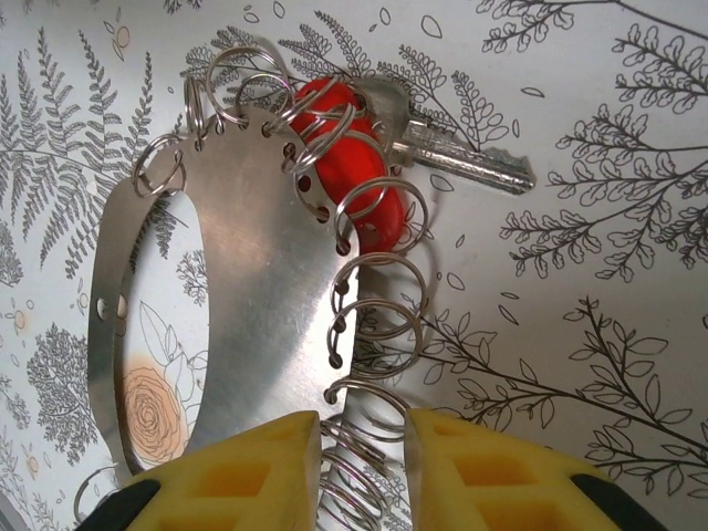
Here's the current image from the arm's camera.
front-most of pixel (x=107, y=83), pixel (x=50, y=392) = pixel (x=107, y=83)
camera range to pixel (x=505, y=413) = 4 in
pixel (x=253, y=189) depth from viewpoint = 5 in
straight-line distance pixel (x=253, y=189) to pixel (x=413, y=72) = 2 in
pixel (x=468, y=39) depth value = 4 in
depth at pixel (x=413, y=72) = 4 in
